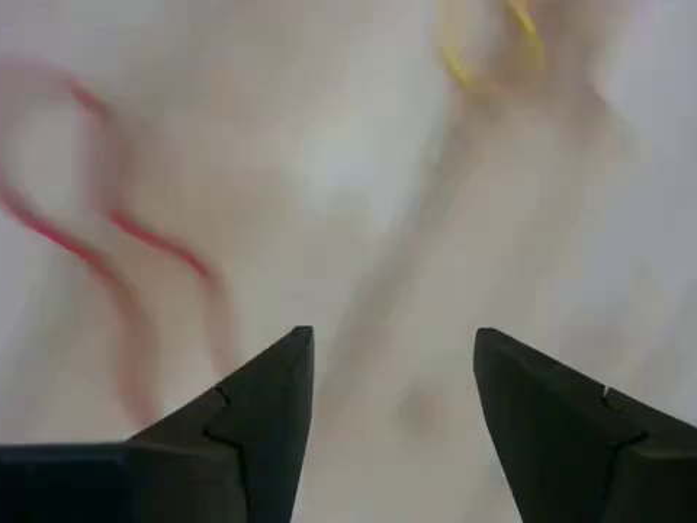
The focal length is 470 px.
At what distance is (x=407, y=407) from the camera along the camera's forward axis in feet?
0.67

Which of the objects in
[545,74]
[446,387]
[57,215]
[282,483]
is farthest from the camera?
[446,387]

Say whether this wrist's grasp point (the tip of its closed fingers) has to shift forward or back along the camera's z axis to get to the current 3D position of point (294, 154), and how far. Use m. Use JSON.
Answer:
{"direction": "forward", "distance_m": 0.054}

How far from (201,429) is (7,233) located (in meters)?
0.12

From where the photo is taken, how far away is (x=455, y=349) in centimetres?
20.4

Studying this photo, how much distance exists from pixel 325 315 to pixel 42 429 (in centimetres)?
10.4

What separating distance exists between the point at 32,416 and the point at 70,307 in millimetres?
40

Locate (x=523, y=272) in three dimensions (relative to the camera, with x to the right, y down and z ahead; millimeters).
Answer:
(77, 5, 206)

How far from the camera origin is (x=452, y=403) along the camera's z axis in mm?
211

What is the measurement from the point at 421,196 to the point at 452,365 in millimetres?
77

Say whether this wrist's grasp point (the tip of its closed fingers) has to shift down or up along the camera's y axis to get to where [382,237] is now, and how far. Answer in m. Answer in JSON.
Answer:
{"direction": "up", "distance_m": 0.029}

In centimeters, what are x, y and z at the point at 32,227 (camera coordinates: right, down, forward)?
(-9.6, -1.0, 14.4)

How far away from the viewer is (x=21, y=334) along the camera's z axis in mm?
150

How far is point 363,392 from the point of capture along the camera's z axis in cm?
19.5

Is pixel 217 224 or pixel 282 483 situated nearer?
pixel 282 483

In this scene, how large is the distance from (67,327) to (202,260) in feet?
0.16

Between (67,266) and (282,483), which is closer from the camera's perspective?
(282,483)

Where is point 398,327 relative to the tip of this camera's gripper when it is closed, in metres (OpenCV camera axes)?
(0.009, 0.007, 0.084)

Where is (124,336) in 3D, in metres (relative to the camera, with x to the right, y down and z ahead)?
(-0.076, 0.025, 0.160)

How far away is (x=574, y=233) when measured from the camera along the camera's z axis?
21.0cm

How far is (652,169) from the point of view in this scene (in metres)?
0.21

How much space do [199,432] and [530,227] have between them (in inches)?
6.92

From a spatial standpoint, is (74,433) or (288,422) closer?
(288,422)

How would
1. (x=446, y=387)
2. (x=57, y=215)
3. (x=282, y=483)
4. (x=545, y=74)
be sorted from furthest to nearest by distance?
1. (x=446, y=387)
2. (x=545, y=74)
3. (x=57, y=215)
4. (x=282, y=483)

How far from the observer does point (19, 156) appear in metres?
0.14

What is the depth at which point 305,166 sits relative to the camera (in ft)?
0.54

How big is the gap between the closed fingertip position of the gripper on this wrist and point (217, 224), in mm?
83
